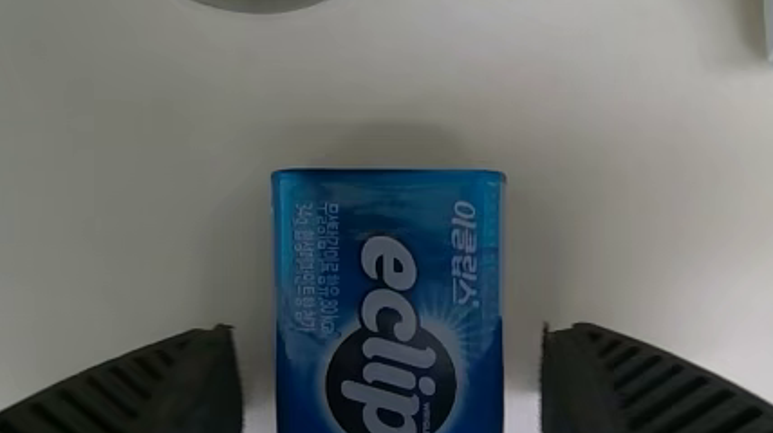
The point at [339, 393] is 37 mm above the tabletop.
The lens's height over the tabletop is 142 mm.
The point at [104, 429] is 53 mm above the tabletop.
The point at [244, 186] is 0 mm above the tabletop.
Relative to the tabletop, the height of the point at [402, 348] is 37 mm.
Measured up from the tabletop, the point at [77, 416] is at 51 mm.
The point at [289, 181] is 37 mm above the tabletop.
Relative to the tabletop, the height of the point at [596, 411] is 53 mm.
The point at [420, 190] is 37 mm above the tabletop.
